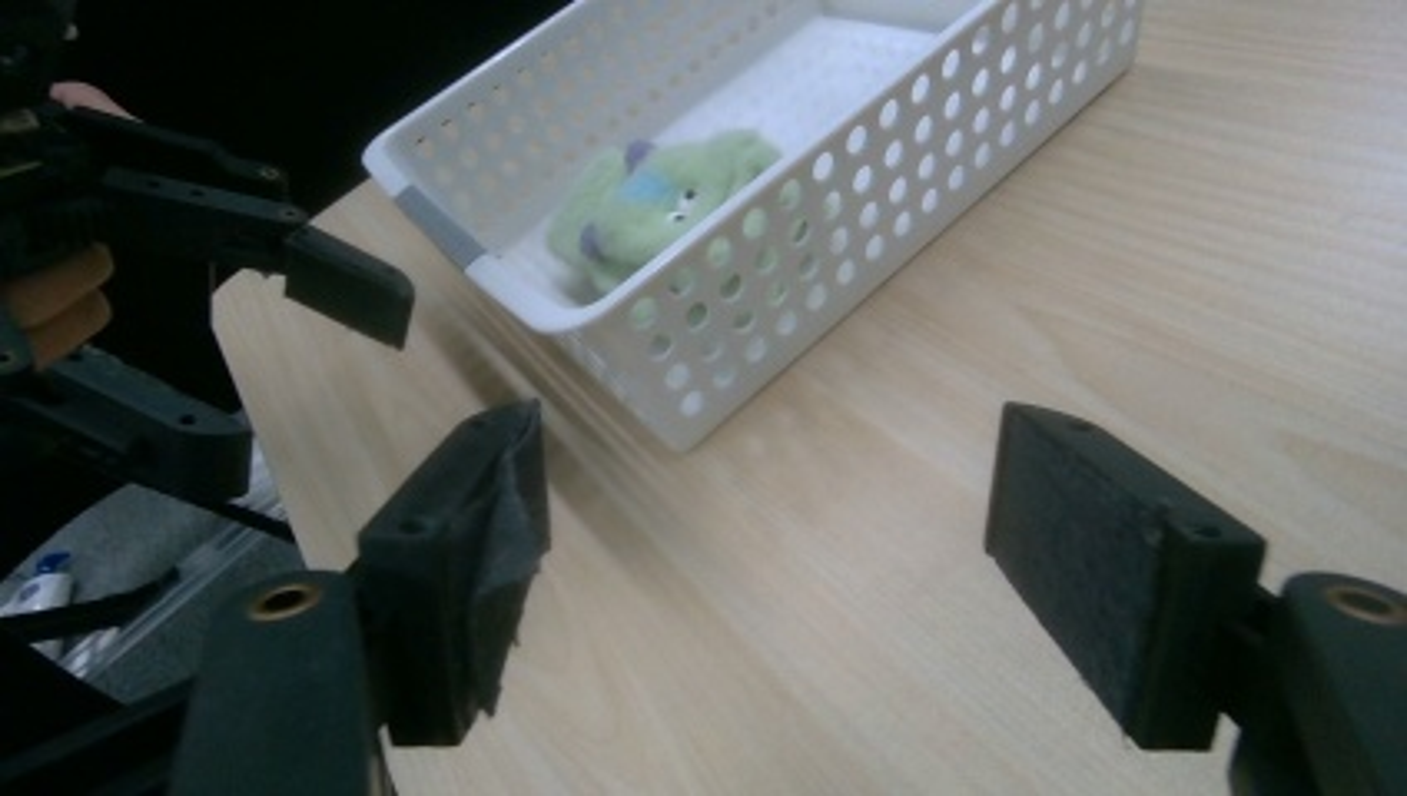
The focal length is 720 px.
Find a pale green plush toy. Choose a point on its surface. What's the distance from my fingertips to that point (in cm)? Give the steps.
Where the fingertips would meet: pixel (759, 439), depth: about 11.2 cm
Pale green plush toy: pixel (648, 190), depth: about 29.1 cm
Forward = object depth - fingertip depth = 29.1 - 11.2 = 17.9 cm
Right of the fingertips: about -3.0 cm
Down from the fingertips: about -9.0 cm
Total distance = sqrt(forward^2 + right^2 + down^2) = sqrt(17.9^2 + (-3.0)^2 + (-9.0)^2) = 20.3 cm
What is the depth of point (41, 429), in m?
0.154
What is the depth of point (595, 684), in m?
0.223
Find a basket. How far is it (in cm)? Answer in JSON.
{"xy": [900, 91], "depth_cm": 22.8}
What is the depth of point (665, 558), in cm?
24.2
